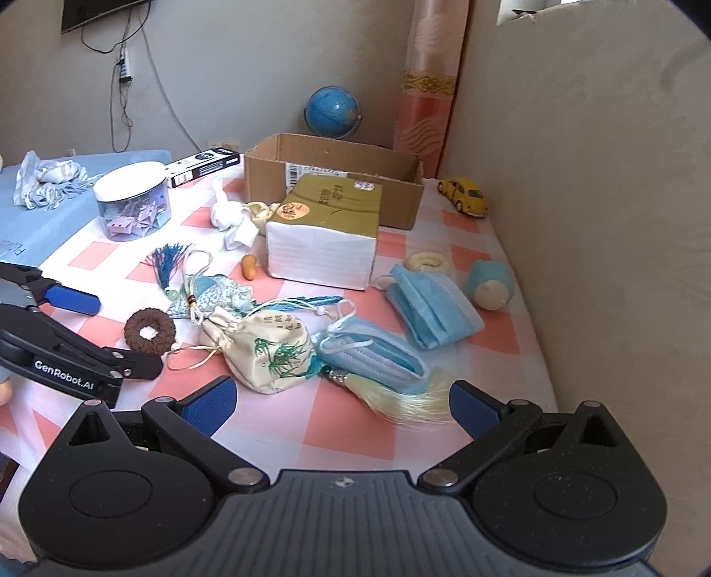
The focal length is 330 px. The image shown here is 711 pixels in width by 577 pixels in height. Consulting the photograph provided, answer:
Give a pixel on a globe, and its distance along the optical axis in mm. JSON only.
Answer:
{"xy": [332, 110], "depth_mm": 1036}

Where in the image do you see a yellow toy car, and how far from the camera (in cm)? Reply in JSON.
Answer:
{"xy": [465, 195], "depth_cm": 47.4}

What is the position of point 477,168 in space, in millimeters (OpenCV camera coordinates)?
(257, -269, 578)

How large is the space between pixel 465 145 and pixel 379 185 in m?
0.461

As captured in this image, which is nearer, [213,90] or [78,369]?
[78,369]

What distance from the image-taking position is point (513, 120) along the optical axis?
0.406 m

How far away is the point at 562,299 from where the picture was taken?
26.6 cm

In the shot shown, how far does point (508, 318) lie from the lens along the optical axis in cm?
30.2

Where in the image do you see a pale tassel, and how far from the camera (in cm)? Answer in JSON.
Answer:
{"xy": [400, 402], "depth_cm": 20.8}

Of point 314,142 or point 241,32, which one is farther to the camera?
point 241,32

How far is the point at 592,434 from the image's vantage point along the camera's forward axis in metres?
0.069

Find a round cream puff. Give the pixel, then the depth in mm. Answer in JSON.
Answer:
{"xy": [429, 261], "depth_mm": 340}

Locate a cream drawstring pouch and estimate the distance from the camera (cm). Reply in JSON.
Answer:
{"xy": [262, 351], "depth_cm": 19.8}

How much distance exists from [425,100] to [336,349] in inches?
34.63

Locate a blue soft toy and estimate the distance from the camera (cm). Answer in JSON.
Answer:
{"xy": [491, 283], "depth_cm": 28.2}

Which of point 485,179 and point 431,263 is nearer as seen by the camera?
point 431,263

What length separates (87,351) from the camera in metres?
0.139

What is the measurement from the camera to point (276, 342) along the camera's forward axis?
8.24 inches

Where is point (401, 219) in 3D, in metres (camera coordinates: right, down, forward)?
(0.068, -0.107, 0.398)

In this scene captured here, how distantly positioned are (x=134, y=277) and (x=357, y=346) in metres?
0.247

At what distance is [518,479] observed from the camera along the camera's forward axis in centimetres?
5.1

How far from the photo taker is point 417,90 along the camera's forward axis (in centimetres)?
77.7

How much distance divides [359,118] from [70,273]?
3.628 feet
